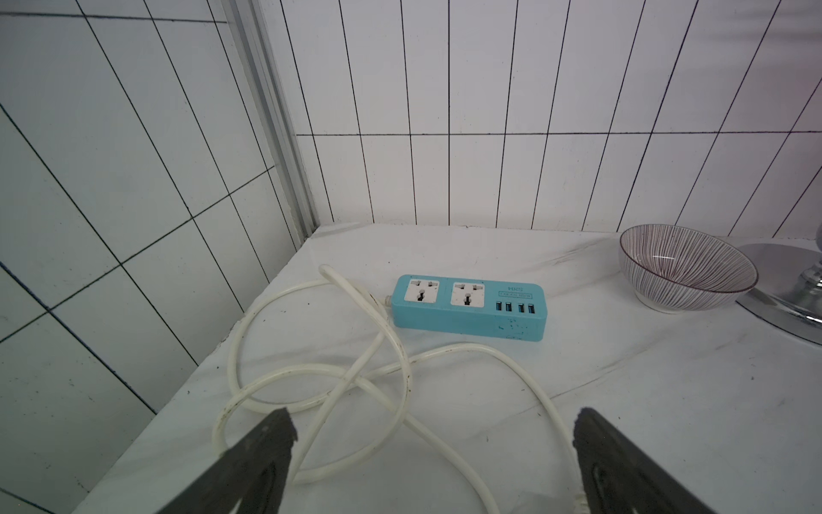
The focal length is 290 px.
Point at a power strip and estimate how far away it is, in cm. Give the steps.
Location: (443, 304)
Opposite edges: (390, 298), (546, 313)
Apparent size = √((546 − 390)² + (313 − 298)²) = 157 px
Actual size ≈ 15.1 cm
Distance = focal length × actual size / apparent size = 290 × 15.1 / 157 = 27.9 cm
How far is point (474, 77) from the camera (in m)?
0.361
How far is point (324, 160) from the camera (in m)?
0.447
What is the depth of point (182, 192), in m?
0.310
